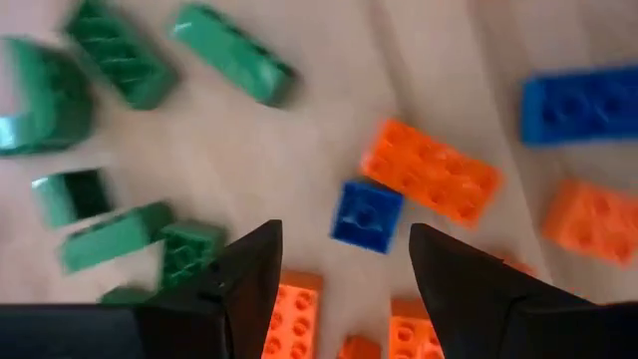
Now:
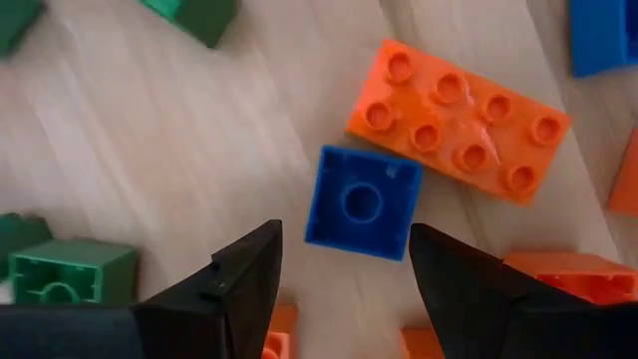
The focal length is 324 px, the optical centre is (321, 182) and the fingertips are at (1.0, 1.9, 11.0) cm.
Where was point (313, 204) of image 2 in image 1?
[335, 216]
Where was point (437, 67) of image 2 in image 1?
[417, 140]
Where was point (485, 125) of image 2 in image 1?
[446, 176]
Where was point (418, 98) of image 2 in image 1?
[405, 157]
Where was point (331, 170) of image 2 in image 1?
[348, 196]
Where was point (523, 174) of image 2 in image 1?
[470, 207]
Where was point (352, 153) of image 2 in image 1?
[361, 187]
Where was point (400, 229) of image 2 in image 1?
[389, 235]
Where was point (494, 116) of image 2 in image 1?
[452, 171]
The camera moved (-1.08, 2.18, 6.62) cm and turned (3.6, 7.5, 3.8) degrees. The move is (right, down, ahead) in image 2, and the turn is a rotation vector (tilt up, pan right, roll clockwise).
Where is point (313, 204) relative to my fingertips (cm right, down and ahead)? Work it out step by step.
Same point in image 1: (335, 216)
Lens distortion: small
Without the rotation = (335, 216) rotated by (-3.6, -7.5, -3.8) degrees = (295, 237)
Disparity in y = 237 - 204 = 33 px
Pixels from centre = 237 - 182 = 55 px
Depth = (focal length × move down - pixels from centre × move ahead) / disparity = (324 × 2.18 - 55 × 6.62) / 33 = (706.32 - 364.1) / 33 = 342.22 / 33 = 10.4 cm
Right of the camera = (x - centre x) × depth / focal length = (313 - 321) × 10.4 / 324 = -0.3 cm
Down from the camera = (y - centre y) × depth / focal length = (204 - 182) × 10.4 / 324 = 0.7 cm
Offset = (right, down, depth) - fingertips = (-0.3, 0.7, 10.4) - (1.0, 1.9, 11.0) = (-1.3, -1.2, -0.6) cm
If I closed now, would that point be between the fingertips? maybe
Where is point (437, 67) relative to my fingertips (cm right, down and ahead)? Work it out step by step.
Same point in image 1: (417, 140)
Lens distortion: small
Without the rotation = (417, 140) rotated by (-3.6, -7.5, -3.8) degrees = (370, 157)
Disparity in y = 157 - 67 = 90 px
Pixels from centre = 157 - 182 = -25 px
Depth = (focal length × move down - pixels from centre × move ahead) / disparity = (324 × 2.18 - (-25) × 6.62) / 90 = (706.32 - (-165.5)) / 90 = 871.82 / 90 = 9.7 cm
Right of the camera = (x - centre x) × depth / focal length = (437 - 321) × 9.7 / 324 = 3.5 cm
Down from the camera = (y - centre y) × depth / focal length = (67 - 182) × 9.7 / 324 = -3.4 cm
Offset = (right, down, depth) - fingertips = (3.5, -3.4, 9.7) - (1.0, 1.9, 11.0) = (2.5, -5.3, -1.3) cm
If I closed now, would that point be between the fingertips? no
